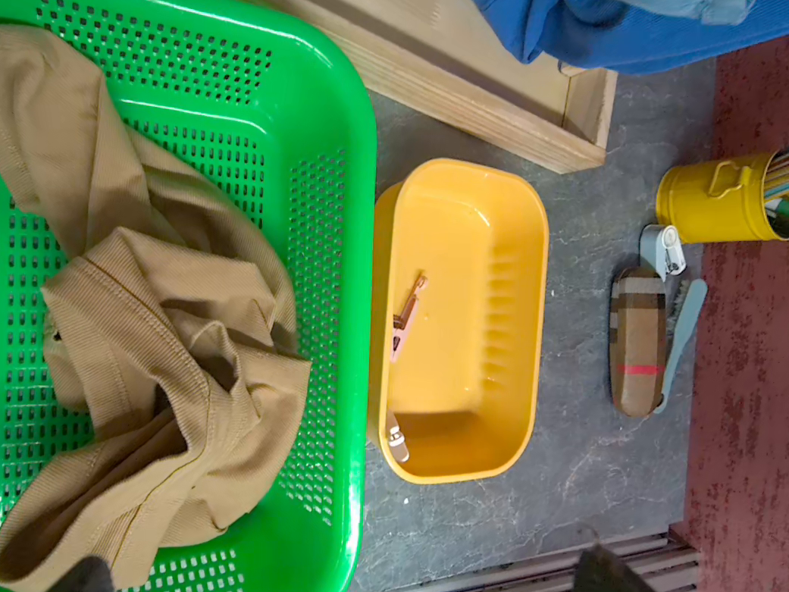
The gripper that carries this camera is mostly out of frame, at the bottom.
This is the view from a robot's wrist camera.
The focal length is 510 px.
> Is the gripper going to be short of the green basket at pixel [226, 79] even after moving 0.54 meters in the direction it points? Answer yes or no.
no
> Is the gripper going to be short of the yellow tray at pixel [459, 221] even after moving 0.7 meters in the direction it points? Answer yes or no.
no
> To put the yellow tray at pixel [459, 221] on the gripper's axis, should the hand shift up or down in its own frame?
down
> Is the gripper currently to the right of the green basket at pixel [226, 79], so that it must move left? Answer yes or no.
yes
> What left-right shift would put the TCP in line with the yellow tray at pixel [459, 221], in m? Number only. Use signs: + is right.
+0.110
